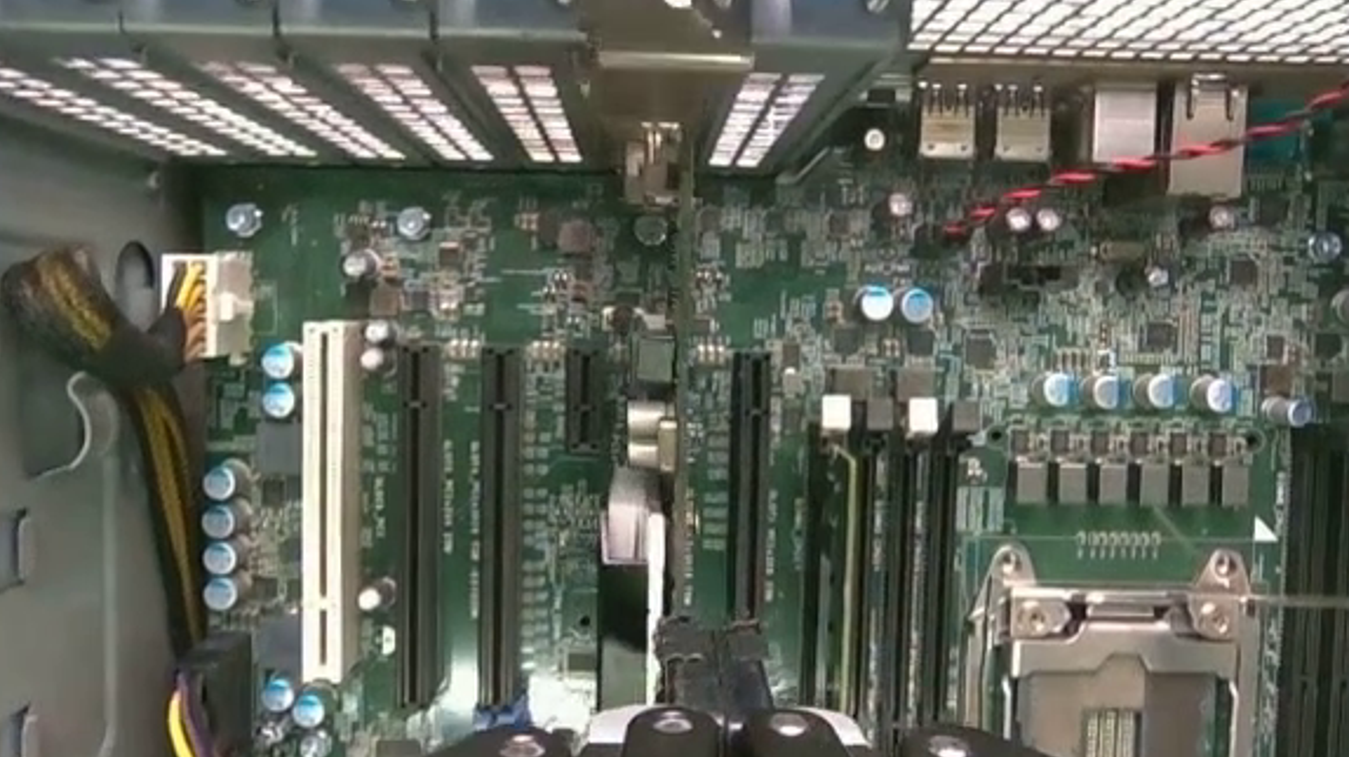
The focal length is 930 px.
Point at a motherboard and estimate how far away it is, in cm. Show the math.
Position in the image: (537, 419)
Edges: (210, 440), (1293, 468)
Size in the image = √((1293 − 210)² + (468 − 440)²) = 1083 px
Physical size ≈ 27.4 cm
Depth = focal length × physical size / size in the image = 930 × 27.4 / 1083 = 23.5 cm
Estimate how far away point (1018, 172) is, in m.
0.226
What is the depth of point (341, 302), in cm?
22.8
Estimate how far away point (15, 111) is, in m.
0.159
